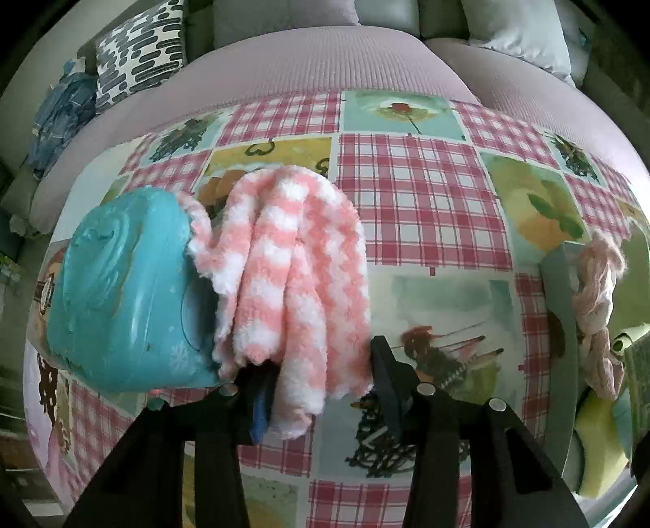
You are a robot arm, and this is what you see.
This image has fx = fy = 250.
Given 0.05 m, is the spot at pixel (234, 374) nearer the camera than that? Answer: no
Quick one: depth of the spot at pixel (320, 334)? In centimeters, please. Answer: It's 9.5 cm away.
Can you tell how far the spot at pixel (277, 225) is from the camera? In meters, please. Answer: 0.099 m.
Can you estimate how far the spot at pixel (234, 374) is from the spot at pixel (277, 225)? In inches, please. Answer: Roughly 2.4 in.
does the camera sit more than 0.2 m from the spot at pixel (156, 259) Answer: no
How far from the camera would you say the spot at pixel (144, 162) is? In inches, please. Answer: I'd estimate 8.8 in.
